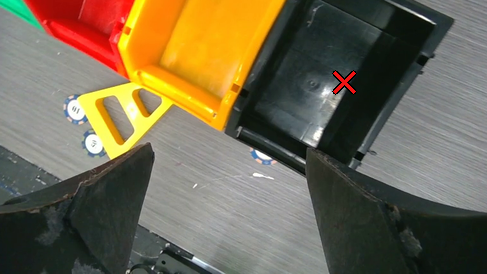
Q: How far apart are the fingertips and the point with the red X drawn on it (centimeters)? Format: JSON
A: {"answer_cm": 20}
